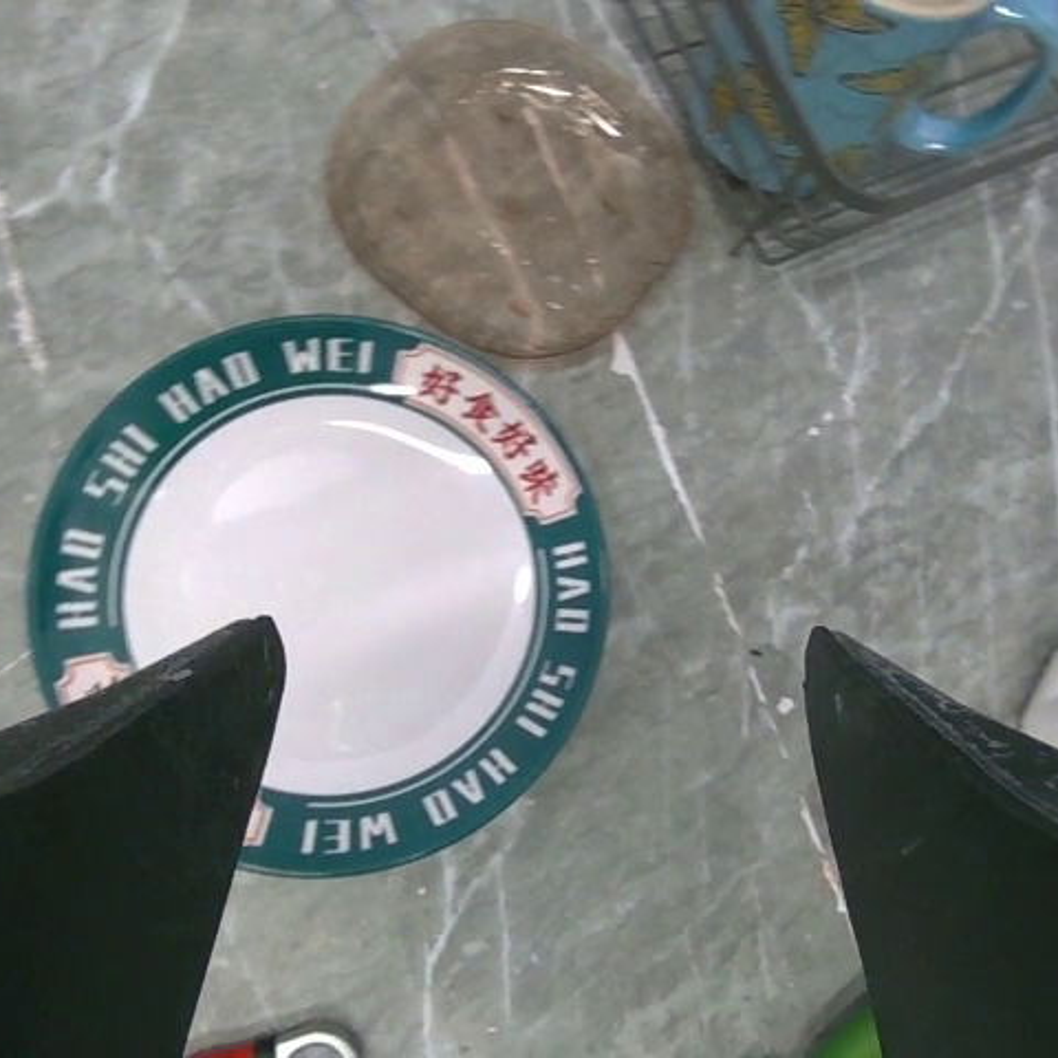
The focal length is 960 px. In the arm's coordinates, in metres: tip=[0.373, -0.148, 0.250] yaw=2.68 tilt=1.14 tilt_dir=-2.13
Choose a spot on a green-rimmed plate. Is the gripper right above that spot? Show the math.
Green-rimmed plate: pixel (320, 589)
Spot straight below the gripper: (442, 714)
Gap right in the picture: about -0.048 m
Gap up in the picture: about 0.044 m
Picture right, in the arm's axes = (cos(yaw), sin(yaw)) = (cos(2.68), sin(2.68)) = (-0.895, 0.445)
Picture up, in the arm's axes = (-sin(yaw), cos(yaw)) = (-0.445, -0.895)
Move = gap right * picture right + gap up * picture up = -0.048 * (-0.895, 0.445) + 0.044 * (-0.445, -0.895) = (0.023, -0.061) m
New position = tip + move = (0.373, -0.148) + (0.023, -0.061) = (0.396, -0.209) m
Distance to move = sqrt(0.023^2 + (-0.061)^2) = 0.065 m
Lined up (within 0.02 m)? 0.065 >= 0.02, so no
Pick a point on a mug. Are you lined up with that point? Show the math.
Mug: pixel (838, 78)
Spot straight below the gripper: (442, 714)
Gap right in the picture: about 0.119 m
Gap up in the picture: about 0.218 m
Picture right, in the arm's axes = (cos(yaw), sin(yaw)) = (cos(2.68), sin(2.68)) = (-0.895, 0.445)
Picture up, in the arm's axes = (-sin(yaw), cos(yaw)) = (-0.445, -0.895)
Move = gap right * picture right + gap up * picture up = 0.119 * (-0.895, 0.445) + 0.218 * (-0.445, -0.895) = (-0.204, -0.142) m
New position = tip + move = (0.373, -0.148) + (-0.204, -0.142) = (0.169, -0.290) m
Distance to move = sqrt((-0.204)^2 + (-0.142)^2) = 0.249 m
Lined up (within 0.02 m)? 0.249 >= 0.02, so no
